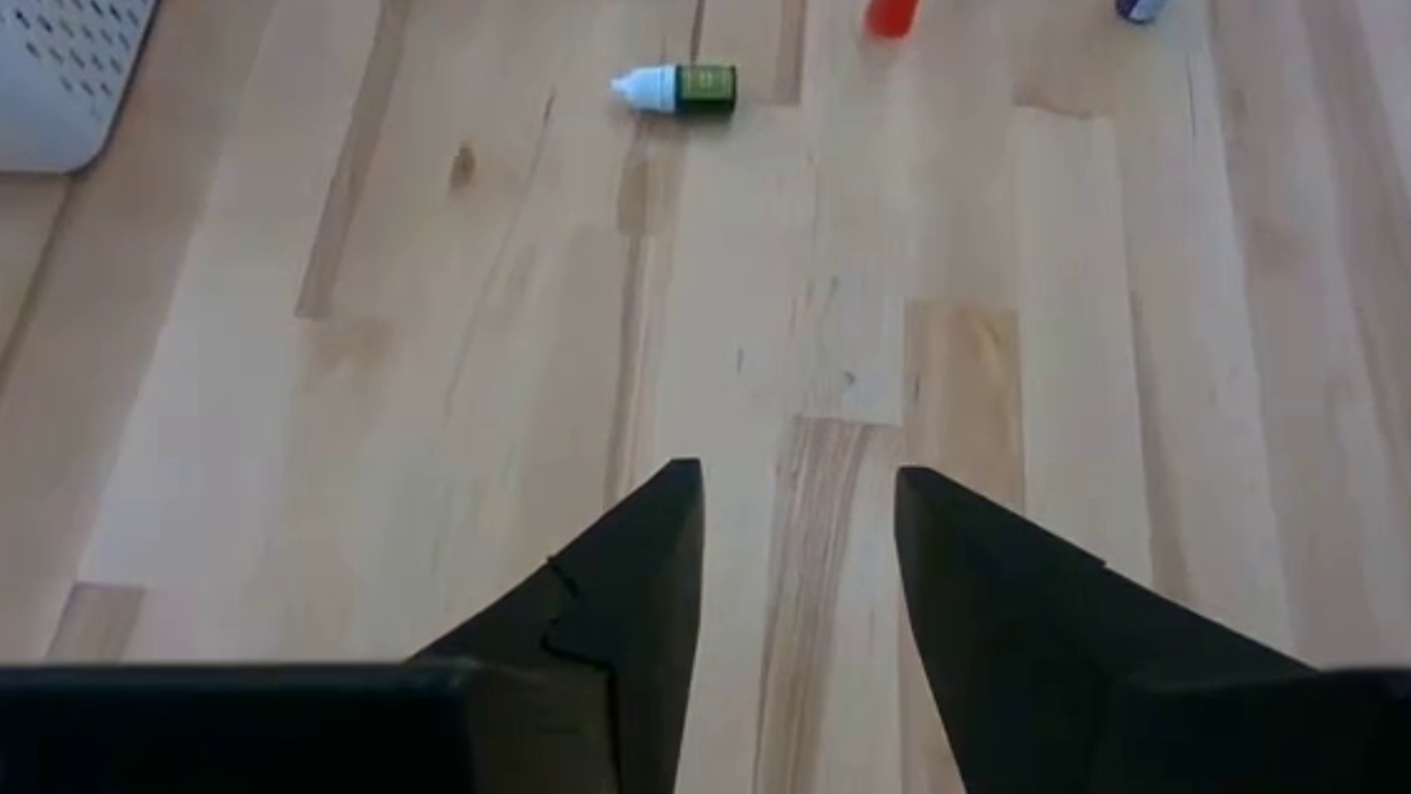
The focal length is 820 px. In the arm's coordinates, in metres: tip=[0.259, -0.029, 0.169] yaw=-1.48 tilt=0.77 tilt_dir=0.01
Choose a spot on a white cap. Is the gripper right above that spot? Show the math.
White cap: pixel (646, 86)
Going straight down, the gripper lands at: (721, 624)
Error right in the image ≈ -0.032 m
Error up in the image ≈ 0.192 m
Image right, in the arm's axes = (cos(yaw), sin(yaw)) = (cos(-1.48), sin(-1.48)) = (0.091, -0.996)
Image up, in the arm's axes = (-sin(yaw), cos(yaw)) = (0.996, 0.091)
Move = error right × image right + error up × image up = -0.032 × (0.091, -0.996) + 0.192 × (0.996, 0.091) = (0.188, 0.049) m
Goal = tip + move = (0.259, -0.029) + (0.188, 0.049) = (0.447, 0.020) m
Length of the move = √(0.188² + 0.049²) = 0.194 m
Lined up (within 0.02 m)? 0.194 ≥ 0.02, so no
